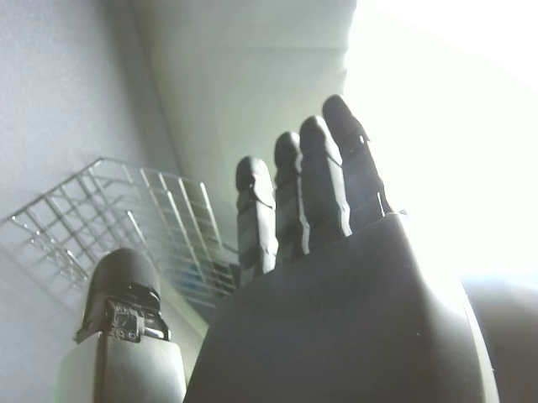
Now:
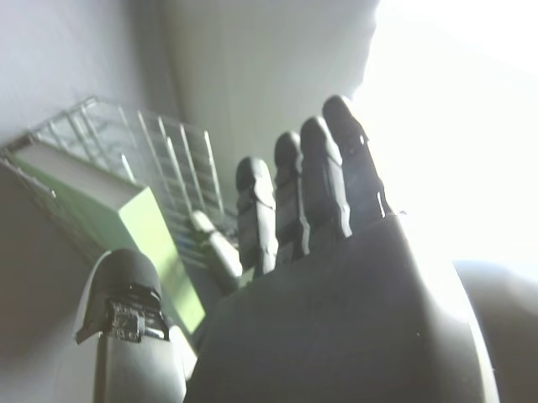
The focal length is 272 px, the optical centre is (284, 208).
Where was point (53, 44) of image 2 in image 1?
[64, 119]
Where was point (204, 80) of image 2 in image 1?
[199, 134]
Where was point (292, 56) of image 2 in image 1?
[276, 109]
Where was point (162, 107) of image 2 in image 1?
[161, 164]
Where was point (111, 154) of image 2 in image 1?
[117, 207]
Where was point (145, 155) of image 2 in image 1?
[147, 206]
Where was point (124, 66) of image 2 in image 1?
[127, 130]
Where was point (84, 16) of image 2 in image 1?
[90, 93]
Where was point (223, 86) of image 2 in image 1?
[216, 139]
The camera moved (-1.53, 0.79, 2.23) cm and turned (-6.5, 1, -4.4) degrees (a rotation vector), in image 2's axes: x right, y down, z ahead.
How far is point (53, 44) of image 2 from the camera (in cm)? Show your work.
Same point in image 1: (64, 119)
Lens distortion: too large to triangulate
Estimated depth ≈ 24.0 cm
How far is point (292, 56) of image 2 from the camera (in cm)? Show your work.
Same point in image 1: (276, 109)
Lens distortion: small
Without the rotation = (276, 109) rotated by (6.5, -1, 4.4) degrees = (280, 72)
Disparity in y = 72 - 56 = 16 px
Pixels from centre = 72 - 208 = -136 px
Depth = (focal length × move down - pixels from centre × move ahead) / disparity = (272 × 0.79 - (-136) × 2.23) / 16 = (214.88 - (-303.28)) / 16 = 518.16 / 16 = 32.4 cm
